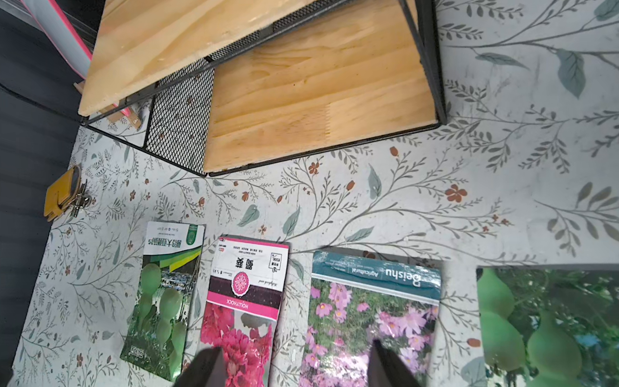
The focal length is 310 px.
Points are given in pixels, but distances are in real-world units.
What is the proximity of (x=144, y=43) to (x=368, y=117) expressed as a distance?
0.655 ft

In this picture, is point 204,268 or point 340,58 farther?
point 204,268

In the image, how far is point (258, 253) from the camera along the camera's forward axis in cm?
34.5

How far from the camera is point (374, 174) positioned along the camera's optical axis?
0.983ft

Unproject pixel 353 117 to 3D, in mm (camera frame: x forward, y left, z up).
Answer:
(309, -42, 70)

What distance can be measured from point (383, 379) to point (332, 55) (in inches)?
12.36

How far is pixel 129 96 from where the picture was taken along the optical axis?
255 mm

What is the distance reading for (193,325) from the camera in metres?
0.379

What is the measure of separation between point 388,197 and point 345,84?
0.119 meters

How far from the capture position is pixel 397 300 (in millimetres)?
258

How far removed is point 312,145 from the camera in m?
0.328

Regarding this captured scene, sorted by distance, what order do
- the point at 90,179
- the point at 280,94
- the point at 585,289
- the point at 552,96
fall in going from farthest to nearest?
1. the point at 90,179
2. the point at 280,94
3. the point at 552,96
4. the point at 585,289

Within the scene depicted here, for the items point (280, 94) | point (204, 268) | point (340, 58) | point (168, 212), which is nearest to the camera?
point (340, 58)

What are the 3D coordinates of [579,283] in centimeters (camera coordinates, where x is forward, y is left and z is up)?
(20.6, -17.2, -5.3)

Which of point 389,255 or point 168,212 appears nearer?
point 389,255

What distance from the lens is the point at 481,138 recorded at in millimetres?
258

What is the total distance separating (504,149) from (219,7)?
229mm

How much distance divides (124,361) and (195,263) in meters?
0.177

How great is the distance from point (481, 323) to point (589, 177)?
4.64 inches

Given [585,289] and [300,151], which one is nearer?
[585,289]

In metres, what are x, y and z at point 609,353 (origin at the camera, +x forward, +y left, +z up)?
(0.193, -0.178, -0.088)

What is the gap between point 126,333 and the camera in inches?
17.35

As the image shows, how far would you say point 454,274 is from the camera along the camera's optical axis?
24.7cm
